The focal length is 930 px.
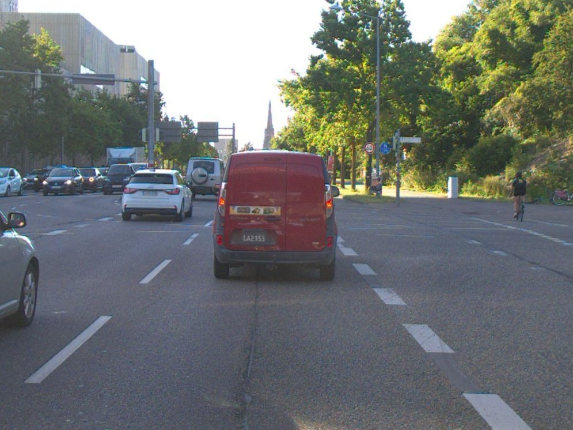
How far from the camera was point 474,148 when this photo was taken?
60555 millimetres

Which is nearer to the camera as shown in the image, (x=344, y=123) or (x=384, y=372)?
(x=384, y=372)

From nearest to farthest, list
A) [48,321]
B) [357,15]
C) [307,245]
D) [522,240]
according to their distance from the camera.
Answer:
[48,321], [307,245], [522,240], [357,15]

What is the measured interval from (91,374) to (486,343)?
3.64m

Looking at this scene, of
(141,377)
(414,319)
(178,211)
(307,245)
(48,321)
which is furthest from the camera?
(178,211)

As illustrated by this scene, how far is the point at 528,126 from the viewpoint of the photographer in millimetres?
62430

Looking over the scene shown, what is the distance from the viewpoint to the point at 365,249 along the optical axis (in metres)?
17.7

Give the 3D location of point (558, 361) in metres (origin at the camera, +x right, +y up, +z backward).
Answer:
(2.27, -1.16, -7.80)

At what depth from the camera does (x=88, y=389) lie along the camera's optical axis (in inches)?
256

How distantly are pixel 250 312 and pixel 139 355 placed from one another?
2.42 metres

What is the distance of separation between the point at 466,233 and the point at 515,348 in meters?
13.8

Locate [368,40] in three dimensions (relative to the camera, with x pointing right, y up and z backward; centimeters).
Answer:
(462, 934, -5187)

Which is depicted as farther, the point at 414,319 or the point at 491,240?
the point at 491,240

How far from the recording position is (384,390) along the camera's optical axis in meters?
6.61

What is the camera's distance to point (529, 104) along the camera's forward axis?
2411 inches

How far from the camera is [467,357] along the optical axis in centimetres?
776

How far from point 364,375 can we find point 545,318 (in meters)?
3.88

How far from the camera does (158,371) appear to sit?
7.06 metres

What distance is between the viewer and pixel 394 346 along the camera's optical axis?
8.20 metres

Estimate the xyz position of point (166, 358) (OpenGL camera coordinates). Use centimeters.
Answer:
(-97, -111, -756)

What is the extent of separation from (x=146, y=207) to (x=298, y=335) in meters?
17.2

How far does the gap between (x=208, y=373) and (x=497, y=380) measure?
2.17m

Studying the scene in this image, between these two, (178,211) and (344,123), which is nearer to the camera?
(178,211)
